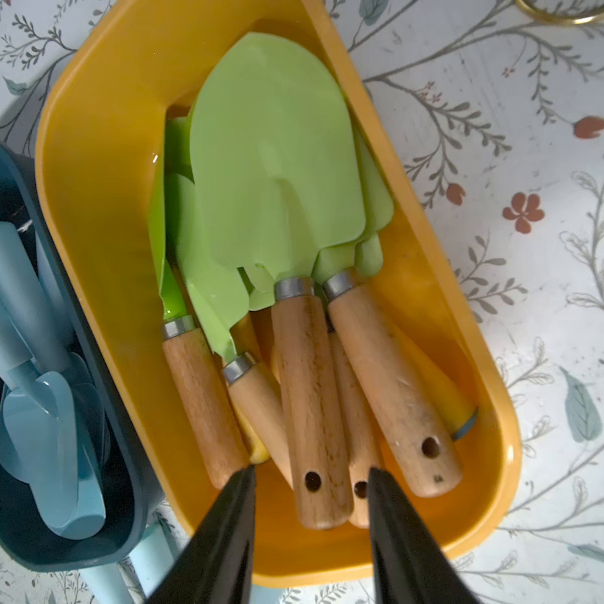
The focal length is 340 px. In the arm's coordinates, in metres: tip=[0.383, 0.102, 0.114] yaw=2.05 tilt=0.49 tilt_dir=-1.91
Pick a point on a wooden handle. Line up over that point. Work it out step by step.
Wooden handle: at (311, 403)
Spot straight below the gripper: (353, 421)
Offset right in the picture ≈ -0.015 m
Offset up in the picture ≈ 0.009 m
Picture right, in the arm's axes = (cos(yaw), sin(yaw)) = (cos(2.05), sin(2.05)) = (-0.461, 0.887)
Picture up, in the arm's axes = (-sin(yaw), cos(yaw)) = (-0.887, -0.461)
Move = offset right · picture right + offset up · picture up = -0.015 · (-0.461, 0.887) + 0.009 · (-0.887, -0.461) = (-0.001, -0.017) m
Goal = tip + move = (0.383, 0.102) + (-0.001, -0.017) = (0.382, 0.085) m
Length of the move = √((-0.001)² + (-0.017)²) = 0.017 m
Lined up already (within 0.02 m)? 0.017 < 0.02, so yes
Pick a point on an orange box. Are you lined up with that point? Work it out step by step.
Orange box: at (140, 68)
Spot straight below the gripper: (353, 421)
Offset right in the picture ≈ -0.114 m
Offset up in the picture ≈ 0.147 m
Picture right, in the arm's axes = (cos(yaw), sin(yaw)) = (cos(2.05), sin(2.05)) = (-0.461, 0.887)
Picture up, in the arm's axes = (-sin(yaw), cos(yaw)) = (-0.887, -0.461)
Move = offset right · picture right + offset up · picture up = -0.114 · (-0.461, 0.887) + 0.147 · (-0.887, -0.461) = (-0.078, -0.169) m
Goal = tip + move = (0.383, 0.102) + (-0.078, -0.169) = (0.305, -0.067) m
Length of the move = √((-0.078)² + (-0.169)²) = 0.186 m
Lined up (within 0.02 m)? 0.186 ≥ 0.02, so no
